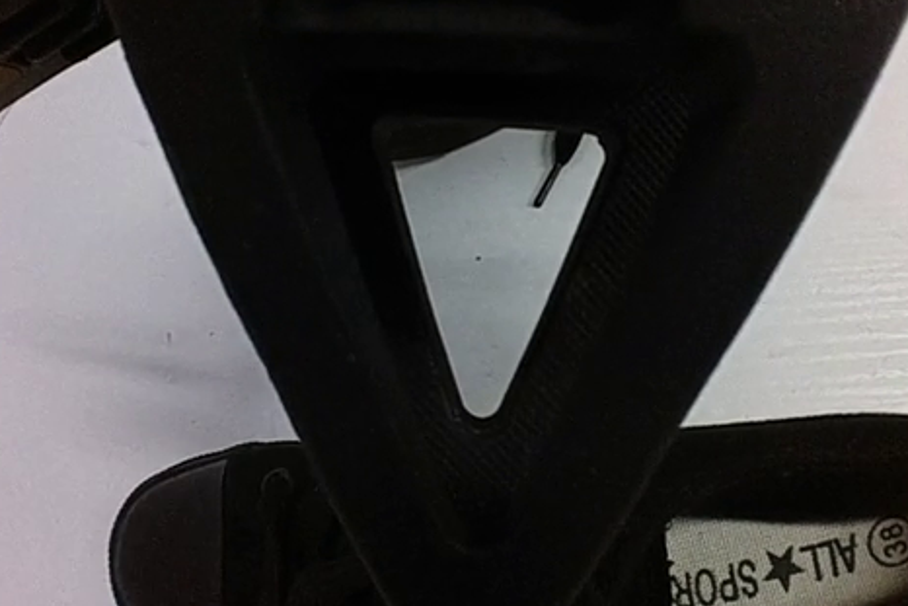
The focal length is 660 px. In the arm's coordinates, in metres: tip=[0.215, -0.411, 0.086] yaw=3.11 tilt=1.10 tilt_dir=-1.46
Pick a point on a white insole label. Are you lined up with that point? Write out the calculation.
White insole label: at (795, 571)
Spot straight below the gripper: (517, 572)
Gap right in the image ≈ 0.051 m
Gap up in the image ≈ 0.002 m
Image right, in the arm's axes = (cos(yaw), sin(yaw)) = (cos(3.11), sin(3.11)) = (-1.000, 0.032)
Image up, in the arm's axes = (-sin(yaw), cos(yaw)) = (-0.032, -1.000)
Move = gap right × image right + gap up × image up = 0.051 × (-1.000, 0.032) + 0.002 × (-0.032, -1.000) = (-0.051, 0.000) m
Target = tip + move = (0.215, -0.411) + (-0.051, 0.000) = (0.164, -0.411) m
Distance to move = √((-0.051)² + 0.000²) = 0.051 m
Lined up (within 0.02 m)? 0.051 ≥ 0.02, so no
